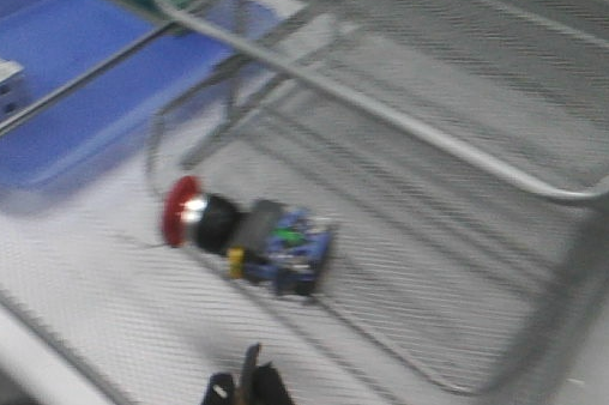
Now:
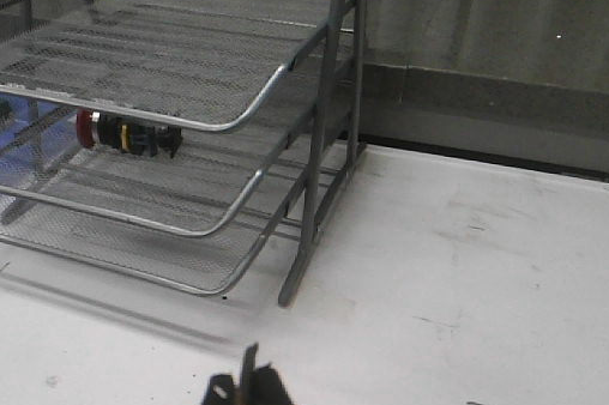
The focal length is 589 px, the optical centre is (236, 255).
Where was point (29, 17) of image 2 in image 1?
out of view
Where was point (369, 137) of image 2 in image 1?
out of view
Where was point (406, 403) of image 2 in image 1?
out of view
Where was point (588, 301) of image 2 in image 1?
out of view
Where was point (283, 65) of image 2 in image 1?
out of view
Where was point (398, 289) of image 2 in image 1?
out of view
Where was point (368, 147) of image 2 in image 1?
out of view
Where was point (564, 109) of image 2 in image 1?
out of view
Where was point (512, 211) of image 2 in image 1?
out of view
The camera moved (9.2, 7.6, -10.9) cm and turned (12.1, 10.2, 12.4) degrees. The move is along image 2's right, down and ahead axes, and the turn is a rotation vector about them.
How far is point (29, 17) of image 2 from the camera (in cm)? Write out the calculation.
In image 1: out of view, so can't triangulate
Depth ≈ 51.2 cm
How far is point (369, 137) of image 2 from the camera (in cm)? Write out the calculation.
In image 1: out of view, so can't triangulate
Depth ≈ 68.7 cm
